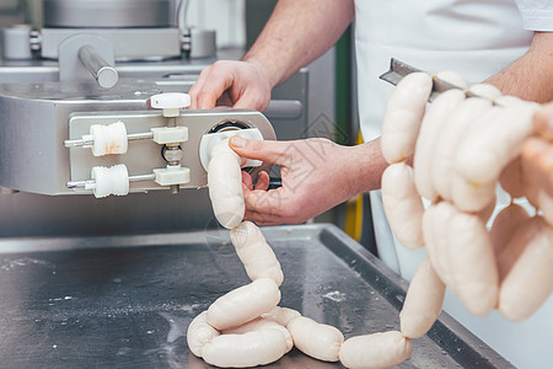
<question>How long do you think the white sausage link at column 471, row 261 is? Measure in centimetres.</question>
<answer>11.0 cm</answer>
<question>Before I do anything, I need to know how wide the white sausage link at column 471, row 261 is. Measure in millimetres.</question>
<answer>45 mm</answer>
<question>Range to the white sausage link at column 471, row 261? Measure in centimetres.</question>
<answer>106.2 cm</answer>
